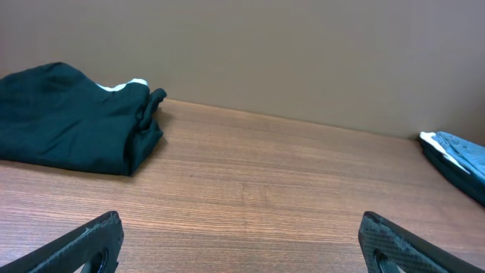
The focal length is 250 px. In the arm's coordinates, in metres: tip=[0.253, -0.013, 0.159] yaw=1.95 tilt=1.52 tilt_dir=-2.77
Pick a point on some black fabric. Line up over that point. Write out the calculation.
Black fabric: pixel (76, 127)
Spot straight below the gripper: below the picture
Gap right in the picture ≈ -0.214 m
Gap up in the picture ≈ 0.244 m
Picture right, in the arm's axes = (cos(yaw), sin(yaw)) = (cos(1.95), sin(1.95)) = (-0.370, 0.929)
Picture up, in the arm's axes = (-sin(yaw), cos(yaw)) = (-0.929, -0.370)
Move = gap right * picture right + gap up * picture up = -0.214 * (-0.370, 0.929) + 0.244 * (-0.929, -0.370) = (-0.147, -0.289) m
Target = tip + move = (0.253, -0.013) + (-0.147, -0.289) = (0.106, -0.302) m
Distance to move = sqrt((-0.147)^2 + (-0.289)^2) = 0.324 m
Lined up already (within 0.02 m)? 0.324 >= 0.02, so no
